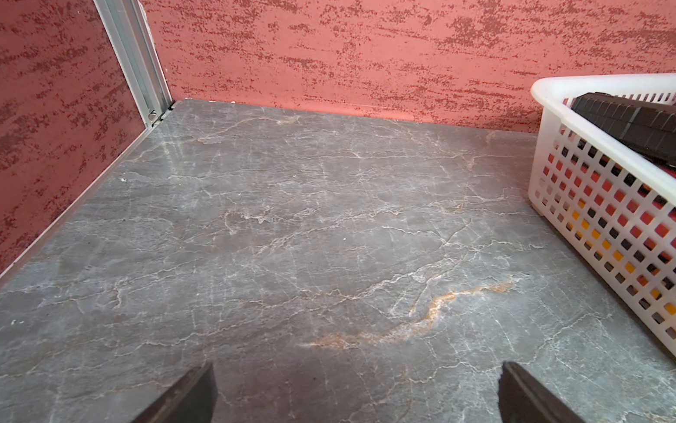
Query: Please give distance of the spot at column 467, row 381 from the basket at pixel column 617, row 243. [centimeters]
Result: Approximately 15.0 centimeters.
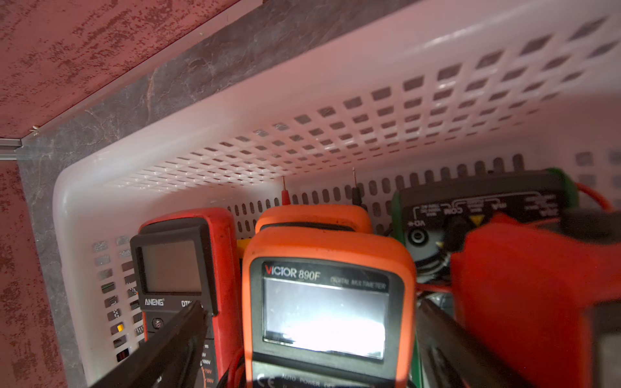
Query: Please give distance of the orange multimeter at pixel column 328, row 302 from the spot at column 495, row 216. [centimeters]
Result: Approximately 9.2 centimeters.
